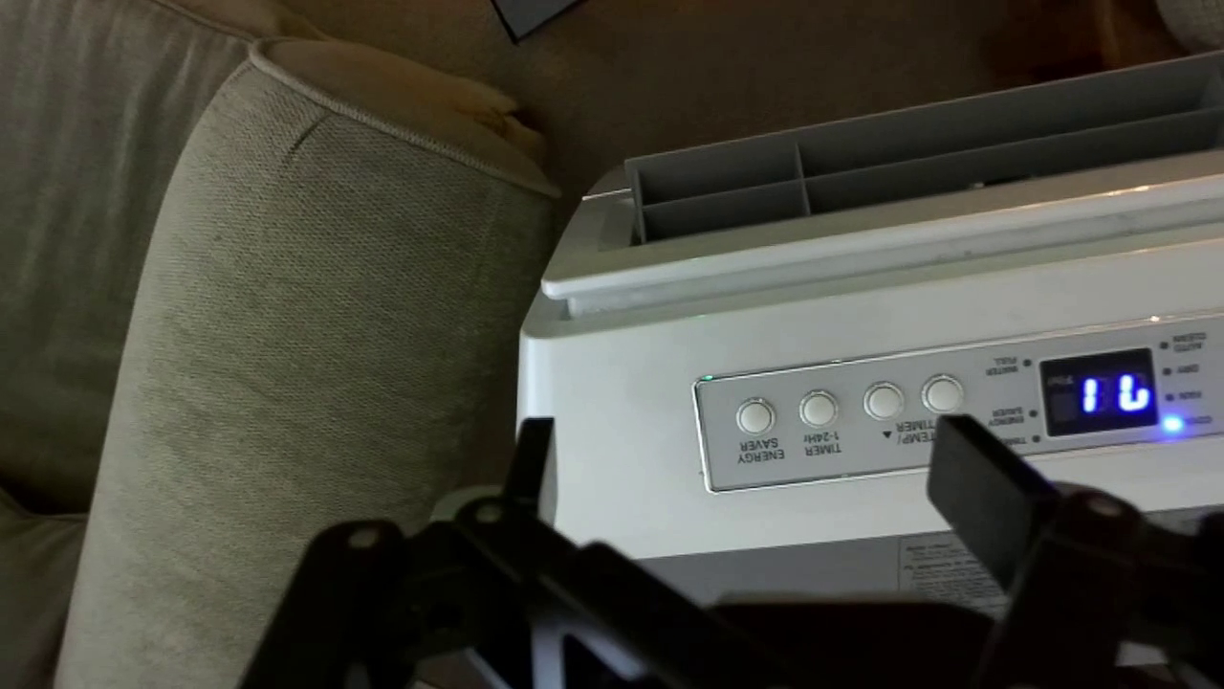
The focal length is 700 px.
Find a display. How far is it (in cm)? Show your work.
Position in the image: (1098, 386)
Edge pixels: (1044, 399), (1153, 386)
Size in pixels = √((1153 − 1044)² + (399 − 386)²) = 110 px
Physical size ≈ 4.0 cm
Depth = focal length × physical size ÷ size in pixels = 700 × 4.0 ÷ 110 = 25.5 cm
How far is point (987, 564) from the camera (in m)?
0.137
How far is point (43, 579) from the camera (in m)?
0.682
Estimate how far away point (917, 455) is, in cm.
28.4
